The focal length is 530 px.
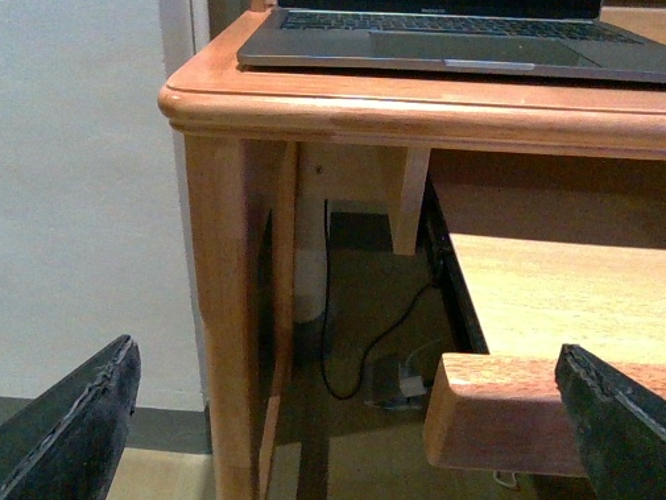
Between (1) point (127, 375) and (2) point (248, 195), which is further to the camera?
(2) point (248, 195)

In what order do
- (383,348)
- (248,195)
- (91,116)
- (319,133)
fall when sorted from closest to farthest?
(319,133), (248,195), (91,116), (383,348)

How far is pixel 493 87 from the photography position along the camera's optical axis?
0.318m

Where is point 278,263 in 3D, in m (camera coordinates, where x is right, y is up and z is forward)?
(-0.093, -0.023, 0.896)

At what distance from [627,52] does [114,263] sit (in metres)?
0.632

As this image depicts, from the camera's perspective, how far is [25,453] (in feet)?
0.215

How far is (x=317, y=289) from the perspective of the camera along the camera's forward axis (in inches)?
40.70

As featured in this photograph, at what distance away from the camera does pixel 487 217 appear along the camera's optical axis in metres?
0.351

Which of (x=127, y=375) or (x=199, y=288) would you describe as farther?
(x=199, y=288)

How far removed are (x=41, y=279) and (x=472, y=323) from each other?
0.679 metres

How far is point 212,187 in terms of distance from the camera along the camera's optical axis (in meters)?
0.323

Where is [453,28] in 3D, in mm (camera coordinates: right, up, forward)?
(97, 181, 434)

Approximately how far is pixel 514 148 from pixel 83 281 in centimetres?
64.1

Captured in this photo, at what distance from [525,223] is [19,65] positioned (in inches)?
22.28

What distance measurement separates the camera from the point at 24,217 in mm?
677

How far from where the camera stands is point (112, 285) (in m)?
0.737

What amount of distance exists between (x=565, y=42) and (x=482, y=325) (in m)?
0.254

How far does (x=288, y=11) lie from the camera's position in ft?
1.609

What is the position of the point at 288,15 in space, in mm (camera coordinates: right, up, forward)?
(-41, 213, 474)

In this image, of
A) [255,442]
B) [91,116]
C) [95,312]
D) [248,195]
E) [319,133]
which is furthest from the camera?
[95,312]

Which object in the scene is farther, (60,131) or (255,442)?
(60,131)

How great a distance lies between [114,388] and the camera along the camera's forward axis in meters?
0.086

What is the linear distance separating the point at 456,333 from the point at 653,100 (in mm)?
182
